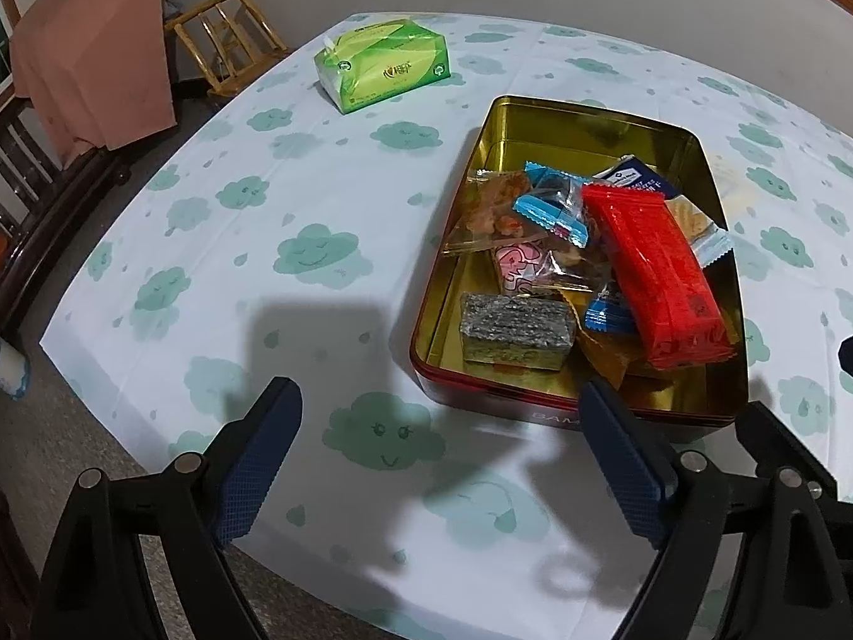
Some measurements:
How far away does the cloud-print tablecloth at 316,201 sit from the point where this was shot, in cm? About 31.0 cm
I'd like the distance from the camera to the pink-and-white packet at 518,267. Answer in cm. About 22.6 cm
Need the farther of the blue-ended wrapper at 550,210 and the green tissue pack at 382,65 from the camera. The green tissue pack
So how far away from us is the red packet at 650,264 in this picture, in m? About 0.167 m
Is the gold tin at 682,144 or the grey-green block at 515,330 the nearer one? The grey-green block
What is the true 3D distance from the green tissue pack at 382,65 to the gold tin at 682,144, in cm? About 30.1 cm
